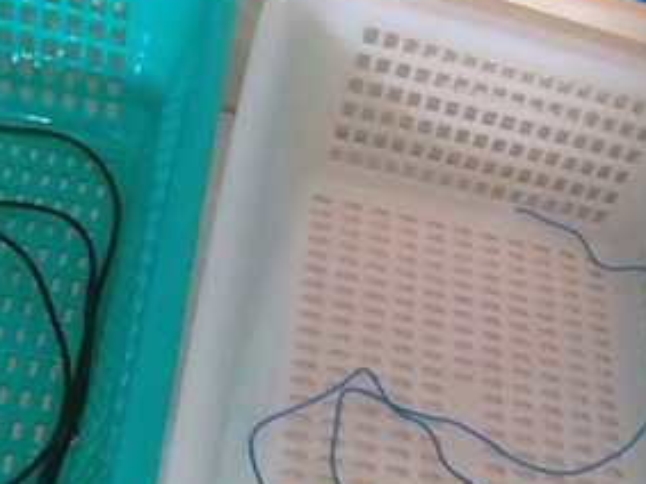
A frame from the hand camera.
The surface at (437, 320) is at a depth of 45.7 cm.
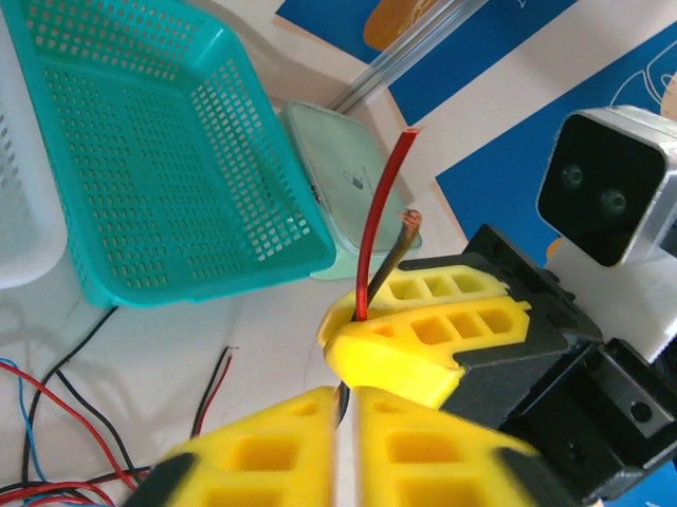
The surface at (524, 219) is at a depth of 68.8 cm.
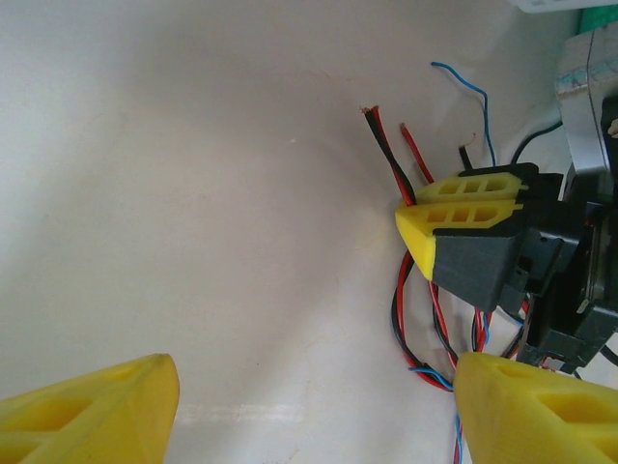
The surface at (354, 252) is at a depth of 20.6 cm.
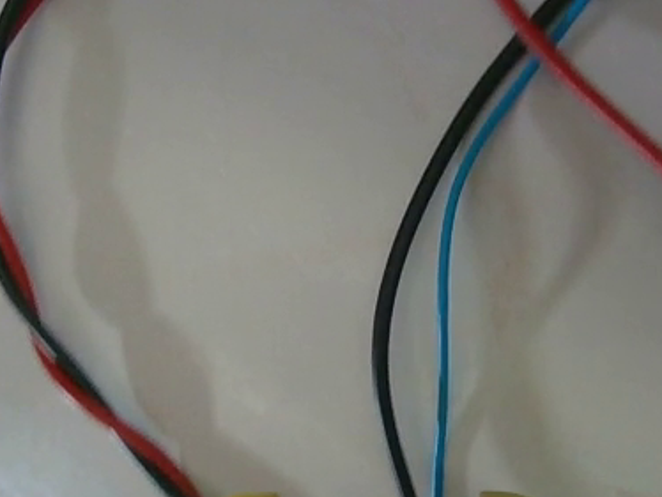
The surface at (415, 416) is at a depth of 13.2 cm.
